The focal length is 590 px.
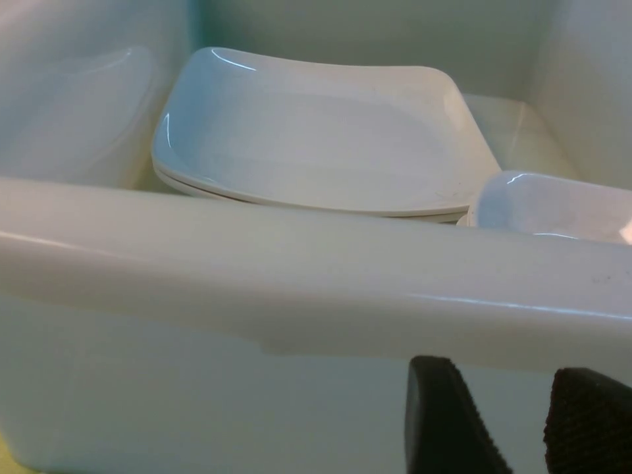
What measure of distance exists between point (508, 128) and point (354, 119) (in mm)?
153

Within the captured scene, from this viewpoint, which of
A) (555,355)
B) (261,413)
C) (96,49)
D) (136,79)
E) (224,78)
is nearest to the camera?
(555,355)

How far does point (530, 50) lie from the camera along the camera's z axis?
22.64 inches

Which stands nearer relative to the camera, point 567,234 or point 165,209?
point 165,209

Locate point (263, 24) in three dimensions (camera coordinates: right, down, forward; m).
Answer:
(-0.049, -0.197, 0.554)

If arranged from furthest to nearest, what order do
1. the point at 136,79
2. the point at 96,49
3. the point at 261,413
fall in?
the point at 136,79, the point at 96,49, the point at 261,413

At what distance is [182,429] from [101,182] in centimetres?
19.3

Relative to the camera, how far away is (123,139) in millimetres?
379

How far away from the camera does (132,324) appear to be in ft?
0.516

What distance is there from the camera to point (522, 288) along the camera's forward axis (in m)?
0.124

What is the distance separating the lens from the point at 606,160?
1.469 feet

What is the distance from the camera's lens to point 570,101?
511 millimetres

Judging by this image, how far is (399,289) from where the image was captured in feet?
0.407

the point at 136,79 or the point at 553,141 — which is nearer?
the point at 136,79

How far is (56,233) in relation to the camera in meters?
0.128

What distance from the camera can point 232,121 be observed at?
0.461m

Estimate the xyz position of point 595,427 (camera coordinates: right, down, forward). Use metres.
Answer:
(0.046, 0.032, 0.101)

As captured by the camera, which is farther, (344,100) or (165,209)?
(344,100)

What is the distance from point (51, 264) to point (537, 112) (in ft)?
1.735

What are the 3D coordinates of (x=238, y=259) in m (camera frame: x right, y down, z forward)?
(-0.017, 0.005, 0.127)

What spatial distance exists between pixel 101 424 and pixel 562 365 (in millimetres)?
153

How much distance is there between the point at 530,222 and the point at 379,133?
16.3cm

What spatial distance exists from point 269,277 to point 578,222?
0.918 feet
